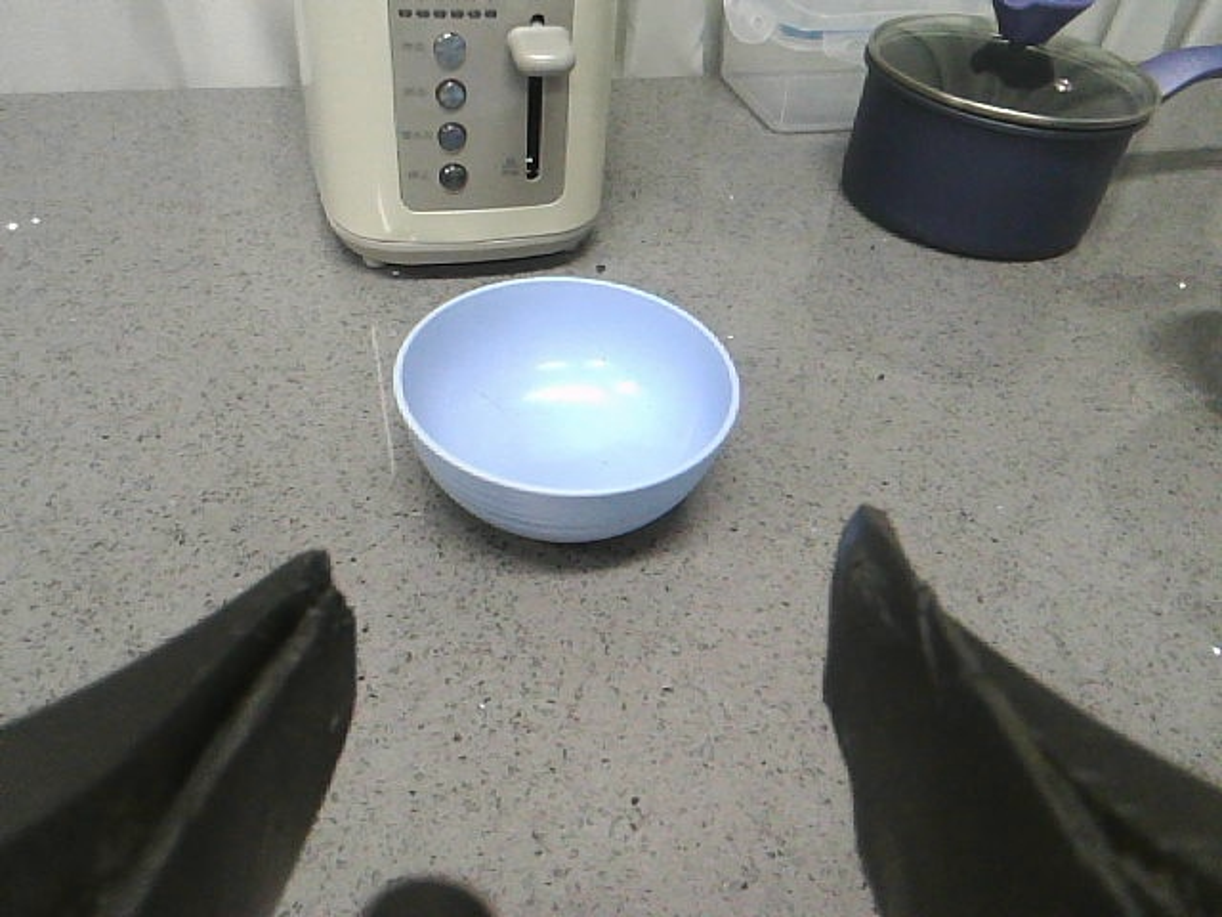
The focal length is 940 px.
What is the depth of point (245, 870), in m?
0.086
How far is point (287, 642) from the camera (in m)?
0.091
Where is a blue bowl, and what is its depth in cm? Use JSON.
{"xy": [569, 402], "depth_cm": 41.5}
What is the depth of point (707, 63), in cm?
74.8
